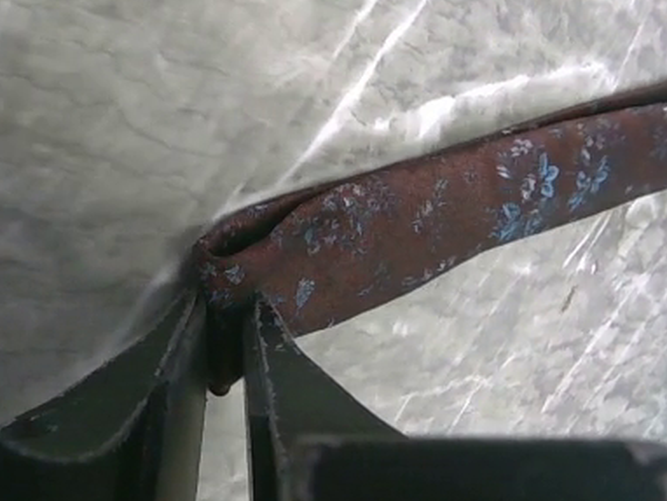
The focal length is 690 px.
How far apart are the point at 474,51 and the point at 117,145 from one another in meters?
0.105

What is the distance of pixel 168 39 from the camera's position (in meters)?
0.128

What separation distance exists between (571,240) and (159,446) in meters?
0.203

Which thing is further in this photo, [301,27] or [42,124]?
[301,27]

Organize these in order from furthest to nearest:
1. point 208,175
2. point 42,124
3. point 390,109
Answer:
1. point 390,109
2. point 208,175
3. point 42,124

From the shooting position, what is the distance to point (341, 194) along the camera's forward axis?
0.166 metres

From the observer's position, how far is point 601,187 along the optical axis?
236 mm

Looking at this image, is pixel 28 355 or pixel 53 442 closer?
pixel 53 442

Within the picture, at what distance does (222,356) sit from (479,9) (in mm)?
112

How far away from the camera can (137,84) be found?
0.415ft

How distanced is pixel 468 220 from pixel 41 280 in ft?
0.387

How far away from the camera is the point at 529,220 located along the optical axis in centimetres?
21.9

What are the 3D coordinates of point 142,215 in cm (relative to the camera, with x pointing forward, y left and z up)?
(13.6, 3.9, 0.7)

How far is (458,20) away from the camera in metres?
0.179

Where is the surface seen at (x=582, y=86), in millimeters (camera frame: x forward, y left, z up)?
(227, -79, 53)

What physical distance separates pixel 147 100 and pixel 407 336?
0.113 m

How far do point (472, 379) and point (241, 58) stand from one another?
0.146m

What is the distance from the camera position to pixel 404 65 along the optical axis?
0.172 metres

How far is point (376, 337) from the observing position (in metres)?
0.200

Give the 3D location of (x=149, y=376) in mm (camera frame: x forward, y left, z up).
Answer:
(94, 26, -17)

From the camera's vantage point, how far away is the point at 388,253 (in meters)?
0.180

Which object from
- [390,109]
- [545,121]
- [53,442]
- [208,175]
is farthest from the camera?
[545,121]

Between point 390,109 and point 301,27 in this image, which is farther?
point 390,109
